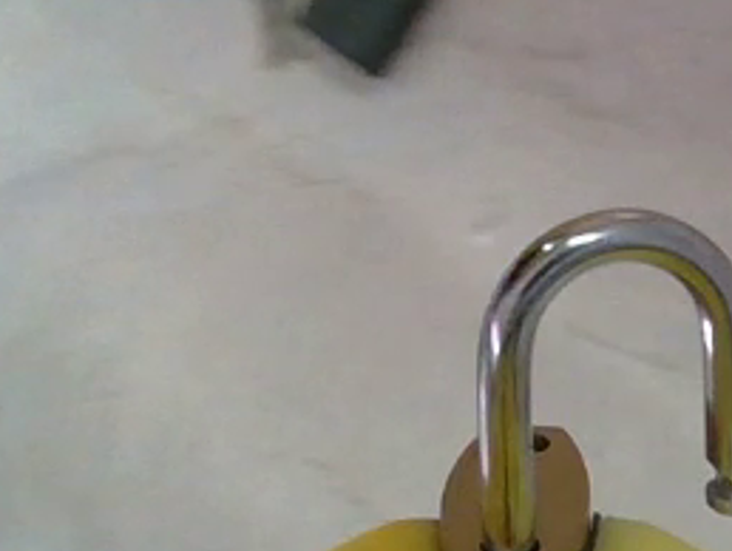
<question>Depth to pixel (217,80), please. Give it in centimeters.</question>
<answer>Around 32.5 centimeters</answer>
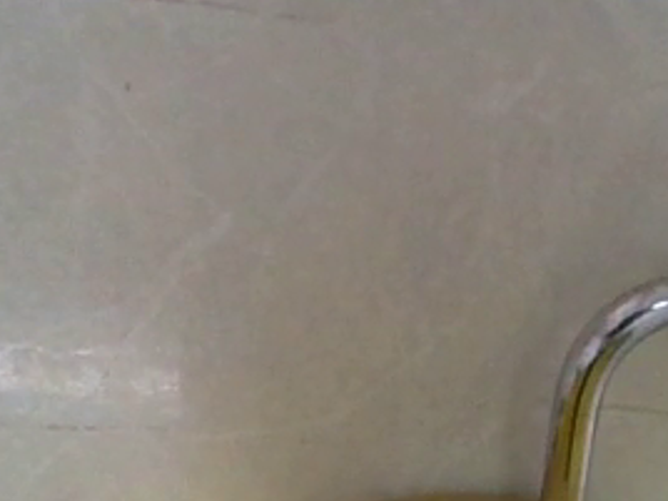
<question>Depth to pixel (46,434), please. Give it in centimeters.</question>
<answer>Around 9.1 centimeters</answer>
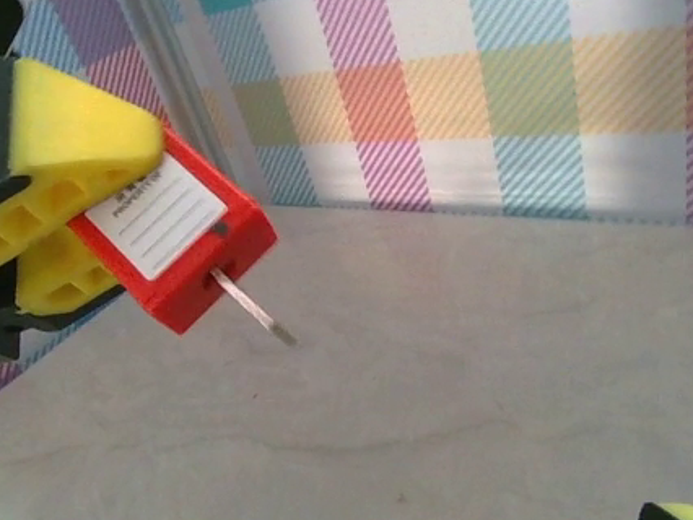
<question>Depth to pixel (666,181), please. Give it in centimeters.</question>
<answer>Around 59.1 centimeters</answer>
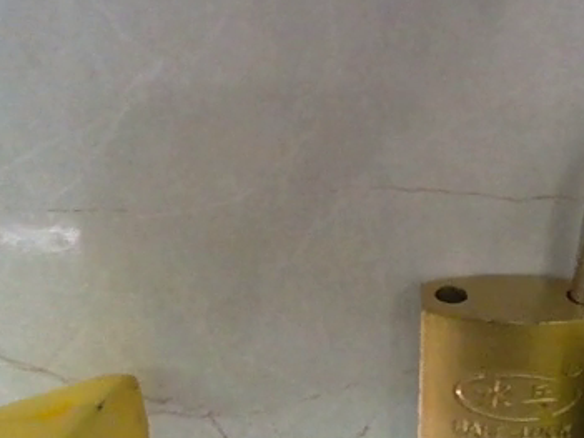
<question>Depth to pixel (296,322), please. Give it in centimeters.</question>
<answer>Around 9.5 centimeters</answer>
